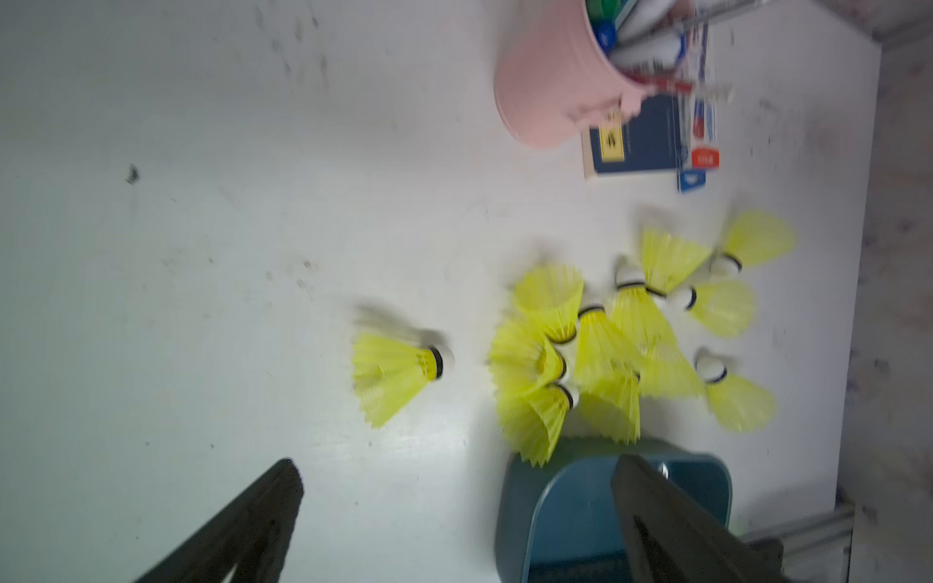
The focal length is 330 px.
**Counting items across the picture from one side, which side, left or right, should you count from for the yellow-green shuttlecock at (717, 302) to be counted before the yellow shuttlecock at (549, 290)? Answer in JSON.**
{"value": "right"}

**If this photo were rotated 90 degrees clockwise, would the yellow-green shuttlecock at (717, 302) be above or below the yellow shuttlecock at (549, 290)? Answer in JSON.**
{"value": "below"}

